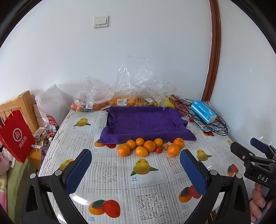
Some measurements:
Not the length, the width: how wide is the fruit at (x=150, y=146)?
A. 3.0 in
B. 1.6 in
B
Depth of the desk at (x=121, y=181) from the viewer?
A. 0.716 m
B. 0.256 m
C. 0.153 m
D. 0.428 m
B
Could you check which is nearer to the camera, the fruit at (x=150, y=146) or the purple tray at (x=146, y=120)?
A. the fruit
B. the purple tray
A
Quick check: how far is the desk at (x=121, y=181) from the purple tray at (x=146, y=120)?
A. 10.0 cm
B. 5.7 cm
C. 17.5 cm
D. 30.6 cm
D
